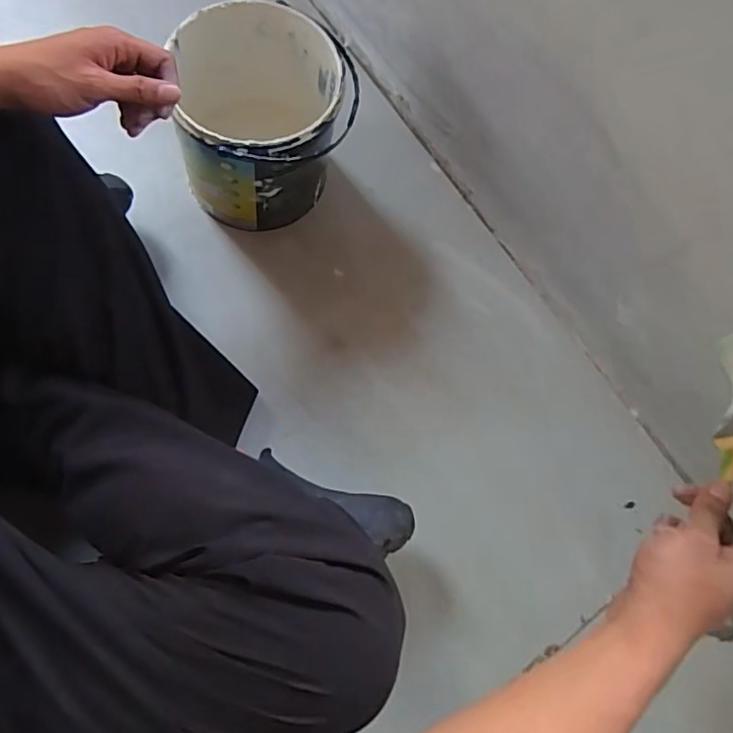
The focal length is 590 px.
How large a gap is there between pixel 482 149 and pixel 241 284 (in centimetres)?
33.1

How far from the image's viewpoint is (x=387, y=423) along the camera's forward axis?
0.664m

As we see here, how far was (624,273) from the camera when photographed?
60.2 centimetres

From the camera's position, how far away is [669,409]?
704 millimetres

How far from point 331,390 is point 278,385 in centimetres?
6.1

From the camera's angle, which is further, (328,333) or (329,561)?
(328,333)

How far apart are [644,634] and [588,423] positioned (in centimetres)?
33.1

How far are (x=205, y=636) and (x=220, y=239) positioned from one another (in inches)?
17.54

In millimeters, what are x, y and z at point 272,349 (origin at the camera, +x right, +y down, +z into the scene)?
(-112, -23, 682)

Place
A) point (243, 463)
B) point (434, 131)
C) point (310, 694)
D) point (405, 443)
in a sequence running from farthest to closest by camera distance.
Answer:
point (434, 131) > point (405, 443) > point (243, 463) > point (310, 694)

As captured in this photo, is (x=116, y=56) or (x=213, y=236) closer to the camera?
(x=116, y=56)

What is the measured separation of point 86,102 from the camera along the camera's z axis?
422mm

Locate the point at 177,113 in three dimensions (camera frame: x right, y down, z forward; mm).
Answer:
(-177, -236, 506)

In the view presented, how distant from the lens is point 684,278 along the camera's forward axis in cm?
54.8

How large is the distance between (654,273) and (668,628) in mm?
307

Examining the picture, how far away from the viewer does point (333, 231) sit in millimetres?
715

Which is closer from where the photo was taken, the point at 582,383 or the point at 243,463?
the point at 243,463

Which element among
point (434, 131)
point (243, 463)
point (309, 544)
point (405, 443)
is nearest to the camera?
point (309, 544)

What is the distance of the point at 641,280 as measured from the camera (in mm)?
586

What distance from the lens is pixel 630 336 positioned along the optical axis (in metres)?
0.635

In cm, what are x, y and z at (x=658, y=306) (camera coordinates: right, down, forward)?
(27.9, -6.2, 58.5)

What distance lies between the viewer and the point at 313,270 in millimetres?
704

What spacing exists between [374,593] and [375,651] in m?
0.033
